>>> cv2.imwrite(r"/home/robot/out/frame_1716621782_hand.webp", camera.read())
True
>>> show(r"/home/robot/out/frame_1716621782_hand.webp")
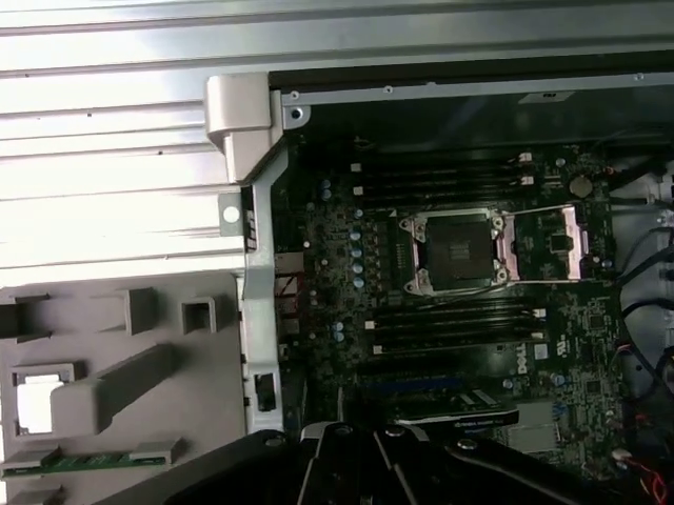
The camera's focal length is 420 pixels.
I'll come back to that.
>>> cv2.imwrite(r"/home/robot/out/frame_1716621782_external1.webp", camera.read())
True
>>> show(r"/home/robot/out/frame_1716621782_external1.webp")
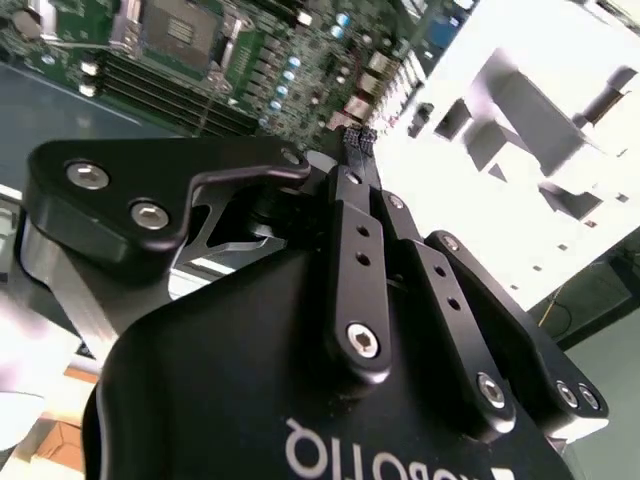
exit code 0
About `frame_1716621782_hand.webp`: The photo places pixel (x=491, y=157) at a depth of 36.7 cm.
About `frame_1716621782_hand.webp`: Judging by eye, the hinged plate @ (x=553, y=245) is 36.8 cm from the camera.
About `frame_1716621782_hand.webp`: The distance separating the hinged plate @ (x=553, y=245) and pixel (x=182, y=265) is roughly 33.2 cm.
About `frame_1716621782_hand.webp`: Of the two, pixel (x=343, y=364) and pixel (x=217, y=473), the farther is pixel (x=343, y=364).
